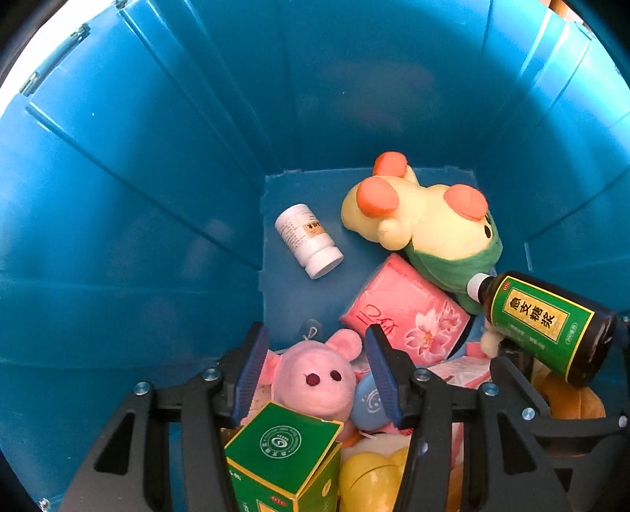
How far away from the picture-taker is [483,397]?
0.197ft

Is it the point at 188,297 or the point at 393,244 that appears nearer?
the point at 188,297

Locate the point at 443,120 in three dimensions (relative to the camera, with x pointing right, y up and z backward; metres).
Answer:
(0.138, 0.153, -0.195)

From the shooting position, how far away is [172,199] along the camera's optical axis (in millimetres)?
136

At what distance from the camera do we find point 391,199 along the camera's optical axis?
18.7 centimetres

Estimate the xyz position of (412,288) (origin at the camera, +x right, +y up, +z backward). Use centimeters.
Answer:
(9.4, -2.2, -21.5)

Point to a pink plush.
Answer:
[315,378]

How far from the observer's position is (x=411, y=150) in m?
0.245

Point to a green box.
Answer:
(278, 453)

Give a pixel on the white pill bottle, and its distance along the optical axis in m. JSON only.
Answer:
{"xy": [309, 240], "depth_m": 0.236}

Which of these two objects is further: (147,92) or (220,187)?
(220,187)

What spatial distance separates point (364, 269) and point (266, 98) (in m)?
0.197

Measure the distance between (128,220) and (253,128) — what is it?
169 mm

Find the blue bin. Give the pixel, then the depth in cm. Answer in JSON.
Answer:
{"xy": [156, 196], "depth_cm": 12.1}

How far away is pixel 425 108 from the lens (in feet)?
0.605

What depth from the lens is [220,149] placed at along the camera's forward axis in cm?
19.2

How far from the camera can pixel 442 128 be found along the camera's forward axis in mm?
207

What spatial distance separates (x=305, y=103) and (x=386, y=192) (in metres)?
0.114

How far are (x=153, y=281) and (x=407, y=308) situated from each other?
0.206 metres

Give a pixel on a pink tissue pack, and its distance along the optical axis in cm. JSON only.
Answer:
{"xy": [406, 311], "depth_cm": 21.2}

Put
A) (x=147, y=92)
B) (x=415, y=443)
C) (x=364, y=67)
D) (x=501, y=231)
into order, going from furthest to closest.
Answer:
(x=501, y=231), (x=364, y=67), (x=147, y=92), (x=415, y=443)

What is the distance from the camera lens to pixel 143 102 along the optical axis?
9.6 centimetres
